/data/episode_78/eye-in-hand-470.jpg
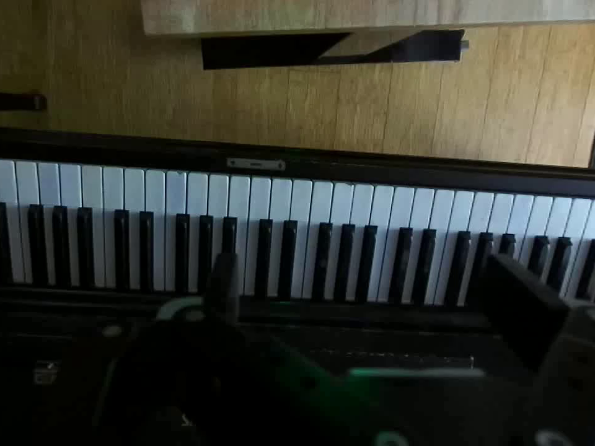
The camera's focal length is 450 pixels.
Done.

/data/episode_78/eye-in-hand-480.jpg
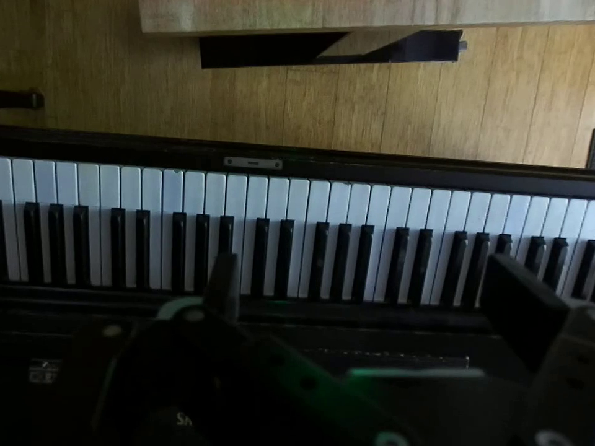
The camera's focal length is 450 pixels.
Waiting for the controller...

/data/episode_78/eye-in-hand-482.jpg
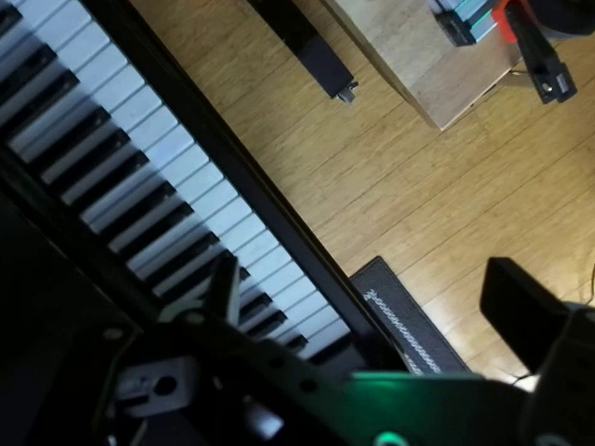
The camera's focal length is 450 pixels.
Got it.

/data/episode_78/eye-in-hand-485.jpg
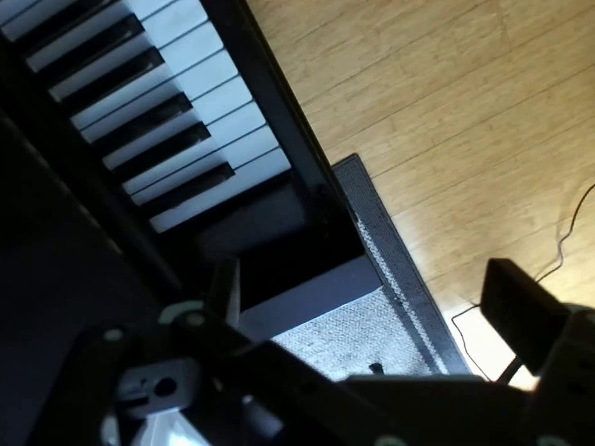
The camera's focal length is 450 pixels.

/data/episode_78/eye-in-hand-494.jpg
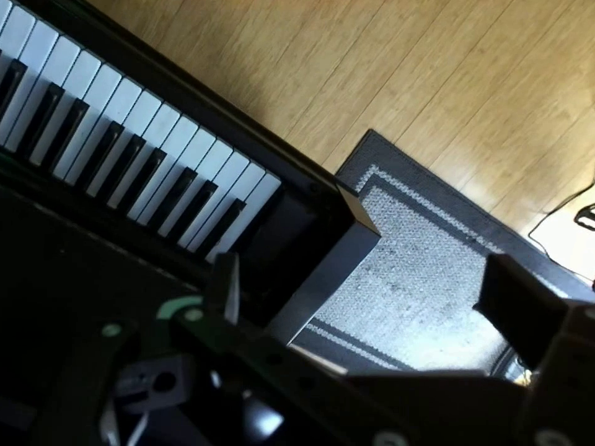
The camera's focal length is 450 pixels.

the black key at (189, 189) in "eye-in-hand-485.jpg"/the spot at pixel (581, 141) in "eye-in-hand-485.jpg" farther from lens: the spot at pixel (581, 141) in "eye-in-hand-485.jpg"
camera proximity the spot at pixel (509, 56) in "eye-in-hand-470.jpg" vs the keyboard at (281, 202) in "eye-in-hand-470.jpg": the keyboard at (281, 202) in "eye-in-hand-470.jpg"
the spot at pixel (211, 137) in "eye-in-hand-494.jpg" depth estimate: 20.3 inches
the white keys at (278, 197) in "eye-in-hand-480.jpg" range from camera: 20.6 inches
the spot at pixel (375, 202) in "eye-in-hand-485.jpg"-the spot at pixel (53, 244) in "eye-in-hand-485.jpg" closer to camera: the spot at pixel (53, 244) in "eye-in-hand-485.jpg"
